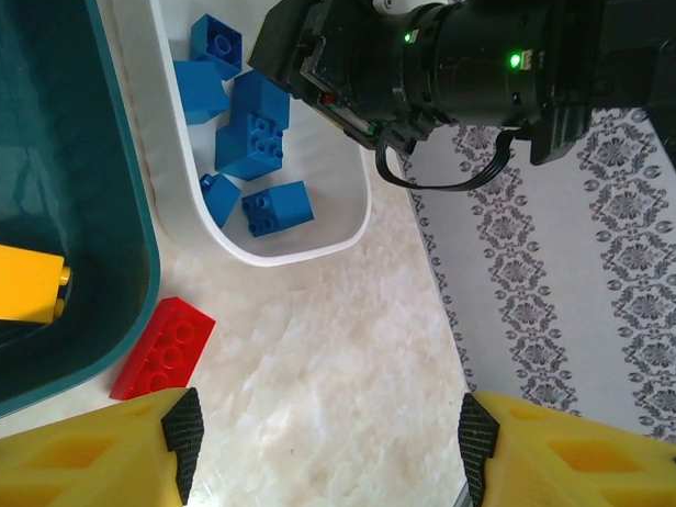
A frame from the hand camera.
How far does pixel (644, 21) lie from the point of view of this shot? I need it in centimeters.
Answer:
Somewhere near 13.9 cm.
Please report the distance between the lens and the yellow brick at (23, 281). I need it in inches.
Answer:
Depth: 7.4 in.
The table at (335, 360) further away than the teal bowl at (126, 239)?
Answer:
yes
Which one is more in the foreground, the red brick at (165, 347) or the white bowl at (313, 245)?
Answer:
The red brick is the nearer one.
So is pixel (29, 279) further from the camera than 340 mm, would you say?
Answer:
no
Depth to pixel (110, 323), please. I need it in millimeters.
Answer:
Close to 204 mm.
